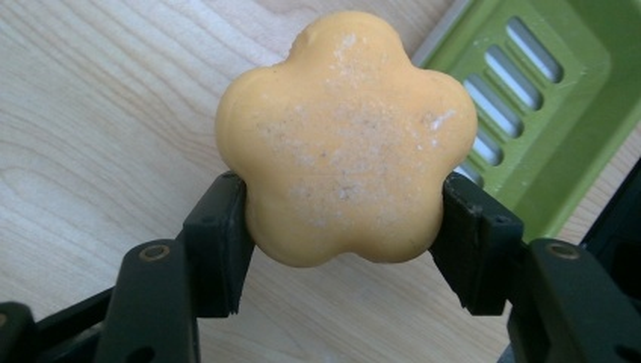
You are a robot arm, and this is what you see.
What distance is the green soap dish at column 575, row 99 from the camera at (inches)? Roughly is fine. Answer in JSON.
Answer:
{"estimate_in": 7}
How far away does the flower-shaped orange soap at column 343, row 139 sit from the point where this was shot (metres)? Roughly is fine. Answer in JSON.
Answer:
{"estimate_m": 0.07}
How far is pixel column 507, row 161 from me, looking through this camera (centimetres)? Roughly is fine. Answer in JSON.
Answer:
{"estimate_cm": 17}
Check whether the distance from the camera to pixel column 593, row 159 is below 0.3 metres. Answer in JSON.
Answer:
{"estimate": true}
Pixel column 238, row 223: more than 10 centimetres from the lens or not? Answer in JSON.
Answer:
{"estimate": false}
